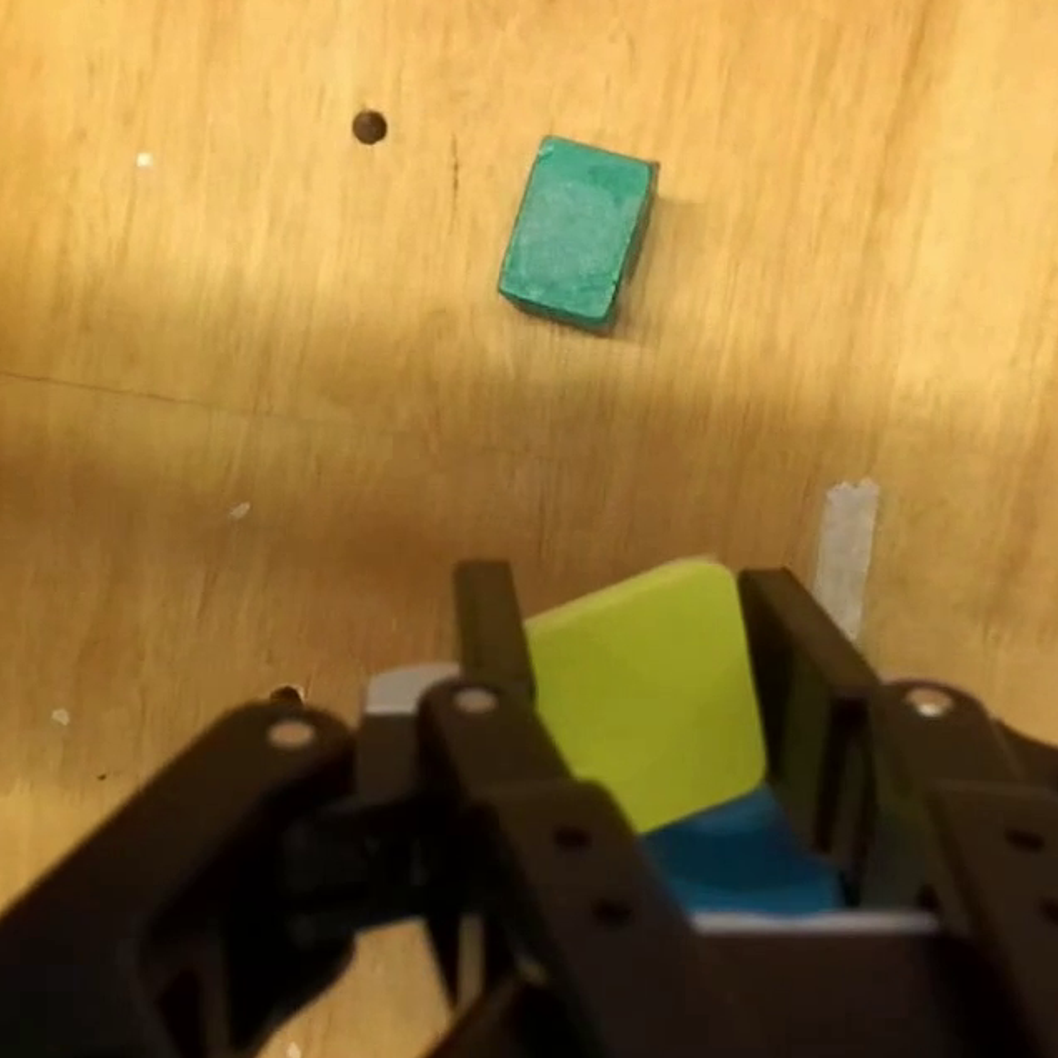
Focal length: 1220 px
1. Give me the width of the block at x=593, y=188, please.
Best guess: 1.1 in.
